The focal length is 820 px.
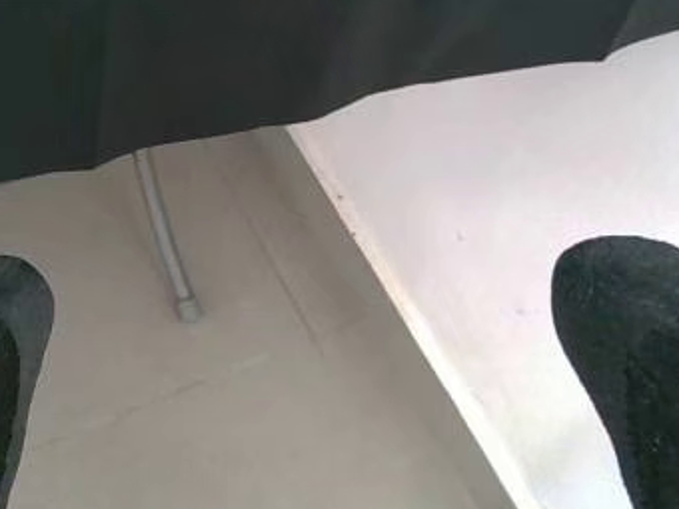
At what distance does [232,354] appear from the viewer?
3.106 feet

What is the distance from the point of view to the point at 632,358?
9.1 centimetres

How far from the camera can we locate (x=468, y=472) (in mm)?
935

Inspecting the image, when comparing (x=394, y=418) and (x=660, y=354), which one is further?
(x=394, y=418)

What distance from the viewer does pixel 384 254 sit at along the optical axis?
3.173ft

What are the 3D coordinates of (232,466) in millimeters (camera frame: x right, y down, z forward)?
(-116, 225, 890)

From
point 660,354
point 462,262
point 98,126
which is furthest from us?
point 462,262

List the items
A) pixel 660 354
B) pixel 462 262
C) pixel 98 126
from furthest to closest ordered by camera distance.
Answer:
pixel 462 262 → pixel 98 126 → pixel 660 354

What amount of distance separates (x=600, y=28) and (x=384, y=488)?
0.647 metres

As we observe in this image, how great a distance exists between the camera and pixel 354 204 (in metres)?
0.980

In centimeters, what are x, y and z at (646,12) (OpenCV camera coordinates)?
(15.0, -12.0, 41.1)

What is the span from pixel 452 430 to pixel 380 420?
0.085 metres

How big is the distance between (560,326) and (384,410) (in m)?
0.882

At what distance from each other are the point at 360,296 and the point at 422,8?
0.695 meters

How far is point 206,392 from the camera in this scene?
3.009 ft

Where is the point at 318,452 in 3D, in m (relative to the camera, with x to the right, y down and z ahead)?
(-0.026, 0.216, 0.927)

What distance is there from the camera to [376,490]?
927 millimetres

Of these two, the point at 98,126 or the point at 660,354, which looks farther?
the point at 98,126

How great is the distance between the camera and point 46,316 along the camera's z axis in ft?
0.326

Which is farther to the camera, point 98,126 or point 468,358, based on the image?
point 468,358

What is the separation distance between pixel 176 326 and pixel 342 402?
209 mm

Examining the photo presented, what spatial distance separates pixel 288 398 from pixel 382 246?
20.4 centimetres

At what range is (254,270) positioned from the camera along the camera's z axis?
1.008m
